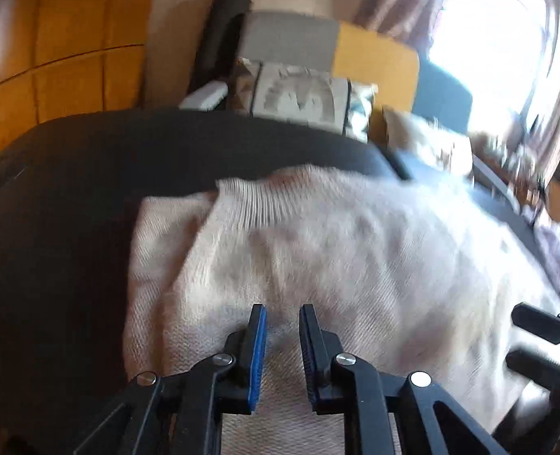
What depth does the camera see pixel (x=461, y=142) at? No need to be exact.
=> roughly 88 cm
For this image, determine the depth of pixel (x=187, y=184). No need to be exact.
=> roughly 26 cm
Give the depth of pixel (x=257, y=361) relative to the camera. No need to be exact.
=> roughly 8 cm
